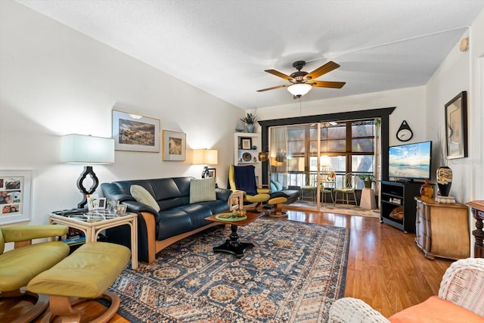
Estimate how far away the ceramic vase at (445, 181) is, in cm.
284.2
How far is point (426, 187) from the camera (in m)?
3.150
